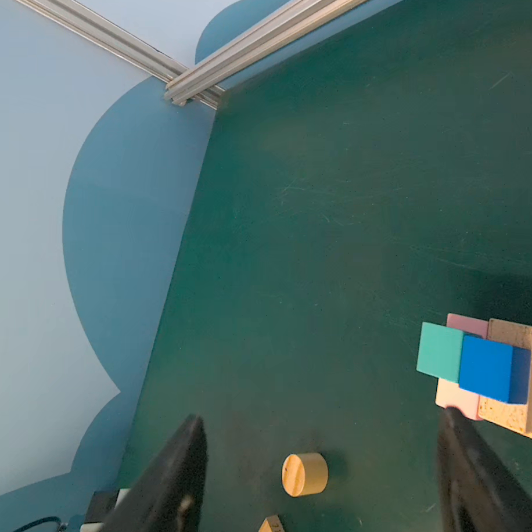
From the camera's view, the teal cube near (x=440, y=341) is not on which side of the tan cylinder near (x=304, y=467): left or right?
=> Left.
Suppose the camera faces due south. Is the teal cube near (x=440, y=341) on the west or east side of the tan cylinder near (x=304, y=467)?
=> West.
